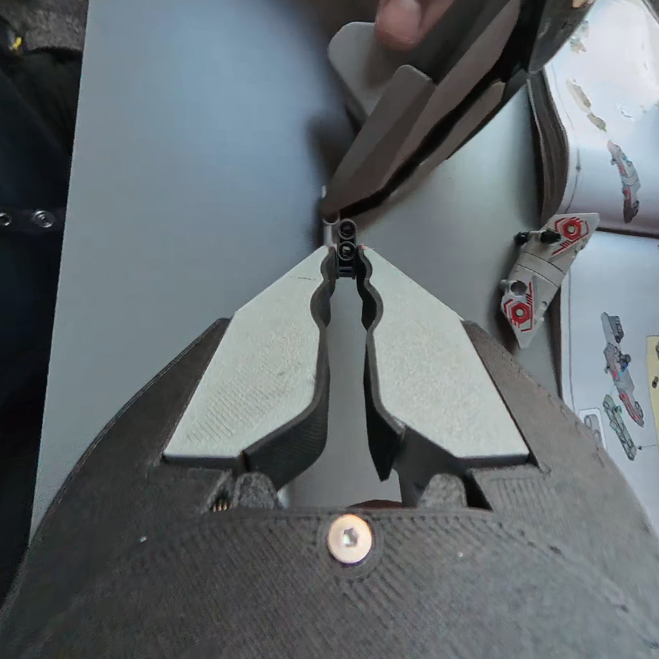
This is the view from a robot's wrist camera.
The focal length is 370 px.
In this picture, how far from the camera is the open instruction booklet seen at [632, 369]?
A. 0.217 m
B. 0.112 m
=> A.
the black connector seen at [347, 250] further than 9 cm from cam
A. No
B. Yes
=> B.
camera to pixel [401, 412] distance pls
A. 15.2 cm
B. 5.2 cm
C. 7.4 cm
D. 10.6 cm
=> C.
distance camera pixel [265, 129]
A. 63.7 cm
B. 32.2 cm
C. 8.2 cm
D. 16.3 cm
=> D.
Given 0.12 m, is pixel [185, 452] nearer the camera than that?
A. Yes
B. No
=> A.
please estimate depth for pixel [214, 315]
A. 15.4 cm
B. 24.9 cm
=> A.
